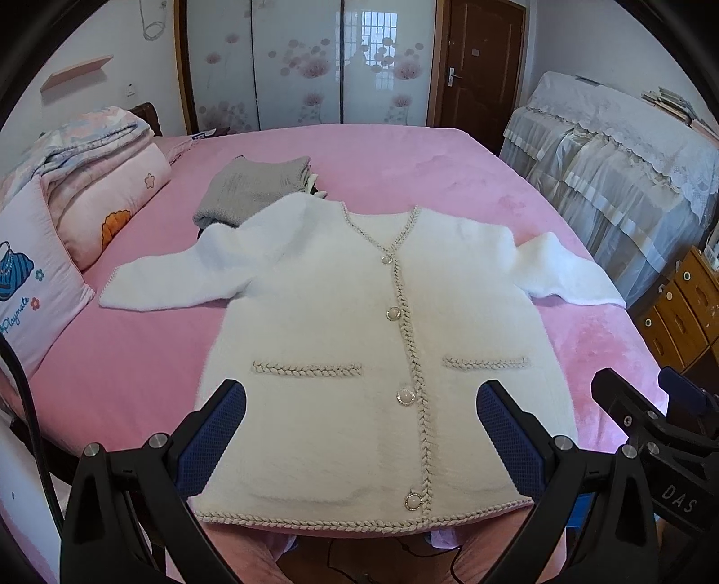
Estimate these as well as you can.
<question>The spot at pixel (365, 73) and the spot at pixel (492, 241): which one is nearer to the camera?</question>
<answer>The spot at pixel (492, 241).</answer>
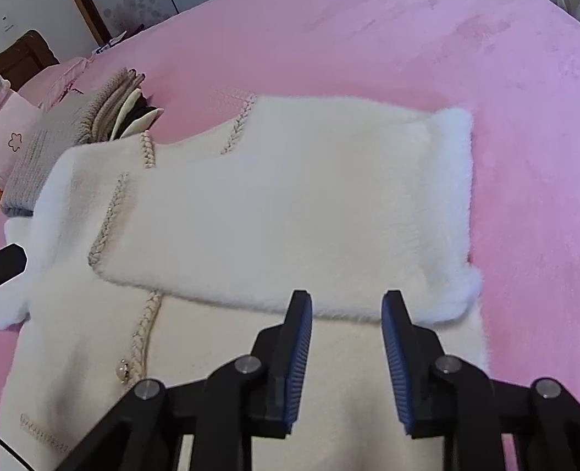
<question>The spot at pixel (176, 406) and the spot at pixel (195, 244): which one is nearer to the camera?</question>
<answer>The spot at pixel (176, 406).</answer>
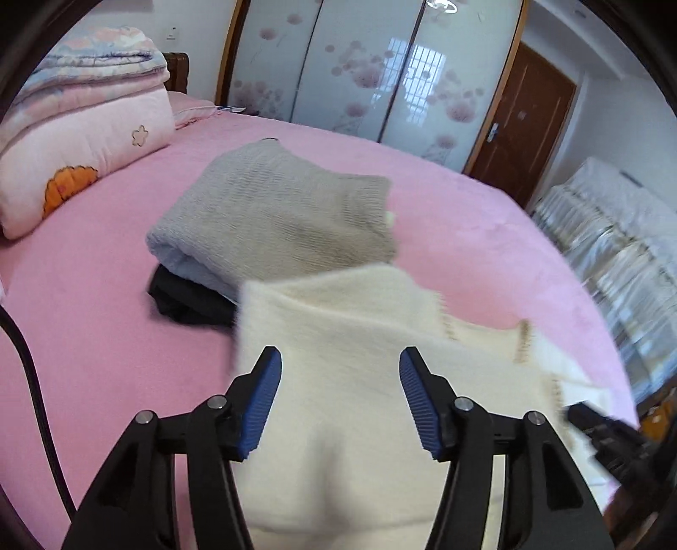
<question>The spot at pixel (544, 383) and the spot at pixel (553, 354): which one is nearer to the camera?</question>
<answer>The spot at pixel (544, 383).</answer>
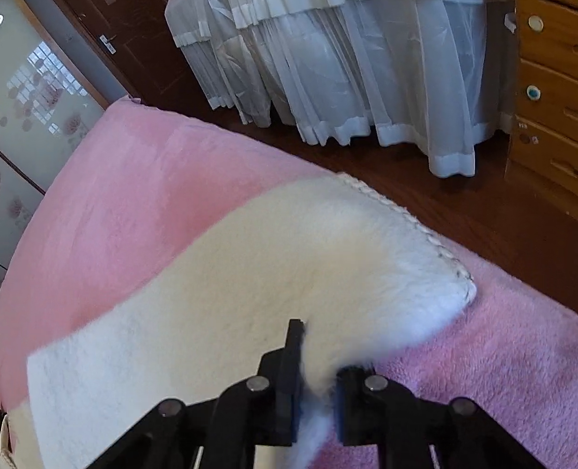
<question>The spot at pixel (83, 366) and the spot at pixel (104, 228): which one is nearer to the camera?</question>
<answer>The spot at pixel (83, 366).</answer>
